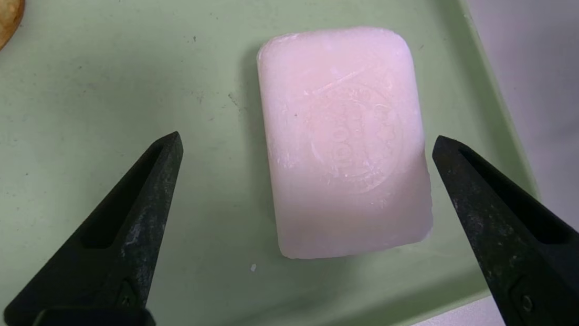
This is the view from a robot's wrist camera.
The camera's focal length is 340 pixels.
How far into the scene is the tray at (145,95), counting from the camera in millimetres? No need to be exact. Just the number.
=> 150
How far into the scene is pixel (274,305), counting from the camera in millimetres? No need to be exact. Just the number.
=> 149
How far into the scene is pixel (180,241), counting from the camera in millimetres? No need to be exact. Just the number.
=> 148
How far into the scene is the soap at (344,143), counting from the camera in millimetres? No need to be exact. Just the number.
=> 126
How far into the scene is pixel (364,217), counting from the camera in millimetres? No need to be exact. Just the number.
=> 126
